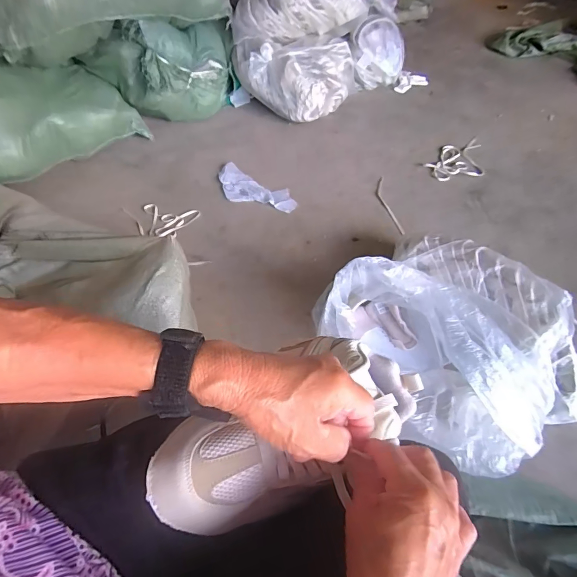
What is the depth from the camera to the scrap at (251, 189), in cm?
113.5
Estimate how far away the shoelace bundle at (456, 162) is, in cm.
121.2
